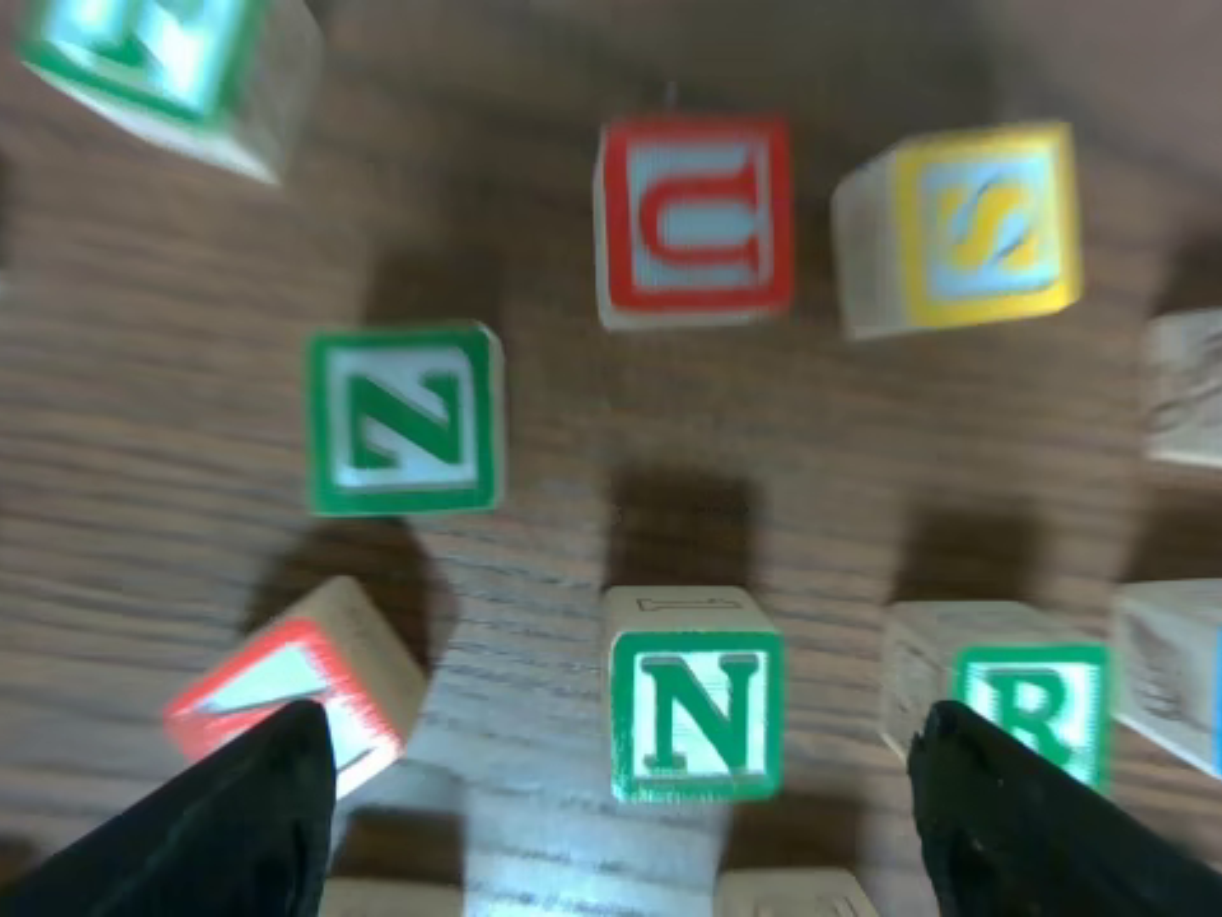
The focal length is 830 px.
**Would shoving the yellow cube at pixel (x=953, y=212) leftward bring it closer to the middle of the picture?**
yes

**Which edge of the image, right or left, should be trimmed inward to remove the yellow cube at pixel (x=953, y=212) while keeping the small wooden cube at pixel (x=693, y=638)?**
right

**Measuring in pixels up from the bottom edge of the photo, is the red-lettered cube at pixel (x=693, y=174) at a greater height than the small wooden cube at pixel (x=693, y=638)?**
yes

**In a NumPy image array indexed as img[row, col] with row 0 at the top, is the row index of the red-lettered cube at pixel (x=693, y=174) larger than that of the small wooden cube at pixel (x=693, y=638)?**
no

